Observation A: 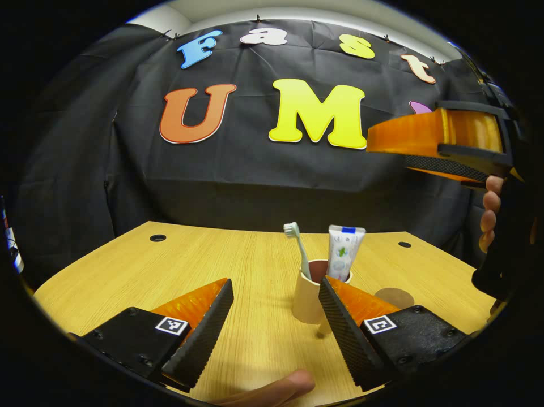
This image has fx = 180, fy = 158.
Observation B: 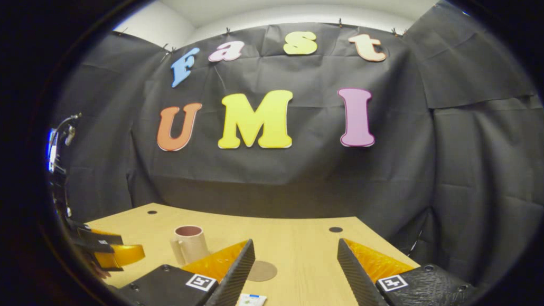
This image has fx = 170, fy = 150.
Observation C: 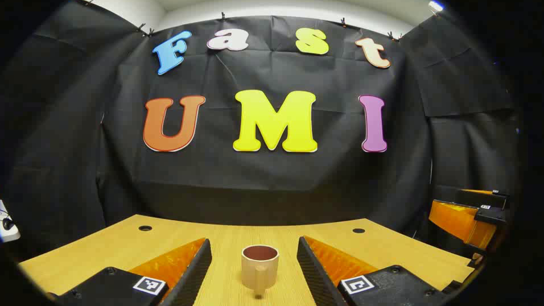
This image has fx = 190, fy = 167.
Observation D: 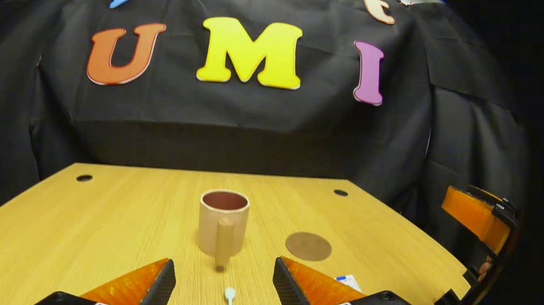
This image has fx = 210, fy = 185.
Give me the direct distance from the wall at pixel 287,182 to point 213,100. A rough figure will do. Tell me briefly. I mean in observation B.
About 61 cm, straight-line.

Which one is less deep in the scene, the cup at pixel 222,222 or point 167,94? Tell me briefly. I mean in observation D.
That would be the cup at pixel 222,222.

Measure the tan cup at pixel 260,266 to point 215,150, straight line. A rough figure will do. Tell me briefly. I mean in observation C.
It comes to 52 cm.

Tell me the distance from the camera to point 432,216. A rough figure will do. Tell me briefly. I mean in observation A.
Close to 56 cm.

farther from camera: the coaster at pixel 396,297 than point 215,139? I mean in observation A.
no

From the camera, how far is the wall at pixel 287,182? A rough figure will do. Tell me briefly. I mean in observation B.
I'd say 66 cm.

